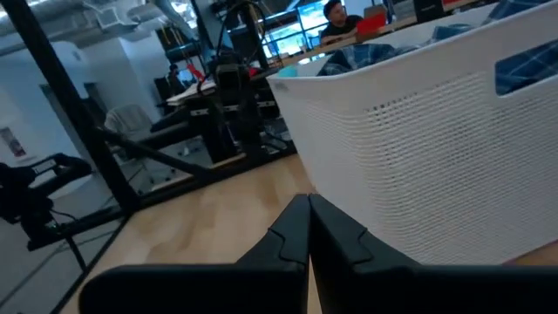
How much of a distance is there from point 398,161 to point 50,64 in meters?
0.765

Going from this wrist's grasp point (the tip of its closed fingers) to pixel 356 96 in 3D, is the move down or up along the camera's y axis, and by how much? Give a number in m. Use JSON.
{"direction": "up", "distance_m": 0.060}

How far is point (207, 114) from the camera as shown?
58.9 cm

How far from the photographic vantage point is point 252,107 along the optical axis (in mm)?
590

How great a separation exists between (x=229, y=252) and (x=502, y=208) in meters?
0.348

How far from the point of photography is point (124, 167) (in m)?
0.733

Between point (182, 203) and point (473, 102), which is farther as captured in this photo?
point (182, 203)

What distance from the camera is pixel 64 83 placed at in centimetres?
64.0

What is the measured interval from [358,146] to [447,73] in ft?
0.248

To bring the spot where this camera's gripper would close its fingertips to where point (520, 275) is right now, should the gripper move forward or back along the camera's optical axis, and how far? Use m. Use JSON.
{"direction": "back", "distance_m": 0.075}

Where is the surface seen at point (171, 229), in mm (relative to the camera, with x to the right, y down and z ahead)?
(-226, 146, 578)

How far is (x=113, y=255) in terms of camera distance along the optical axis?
21.87 inches

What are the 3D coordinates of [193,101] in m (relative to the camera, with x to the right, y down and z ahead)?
(-0.180, -0.116, 0.574)

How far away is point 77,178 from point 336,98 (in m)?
0.893

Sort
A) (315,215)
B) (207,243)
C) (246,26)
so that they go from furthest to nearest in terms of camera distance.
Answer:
(246,26), (207,243), (315,215)

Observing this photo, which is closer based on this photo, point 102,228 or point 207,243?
point 207,243

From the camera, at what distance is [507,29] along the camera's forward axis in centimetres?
18.4

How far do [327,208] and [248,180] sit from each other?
612 millimetres

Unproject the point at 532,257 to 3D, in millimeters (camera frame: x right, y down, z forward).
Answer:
(235, 93, 263)

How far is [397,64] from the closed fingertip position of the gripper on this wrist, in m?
0.125

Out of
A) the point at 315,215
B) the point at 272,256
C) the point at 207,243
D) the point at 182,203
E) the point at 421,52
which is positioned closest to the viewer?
the point at 272,256

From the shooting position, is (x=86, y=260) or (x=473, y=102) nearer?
(x=473, y=102)

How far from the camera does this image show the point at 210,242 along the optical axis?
48.4 cm

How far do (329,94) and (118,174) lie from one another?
681 millimetres

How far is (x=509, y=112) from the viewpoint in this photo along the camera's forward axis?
20.7cm

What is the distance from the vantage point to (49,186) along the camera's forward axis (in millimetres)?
747

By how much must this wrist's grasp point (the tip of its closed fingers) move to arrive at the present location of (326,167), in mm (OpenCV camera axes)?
(43, -8, 231)
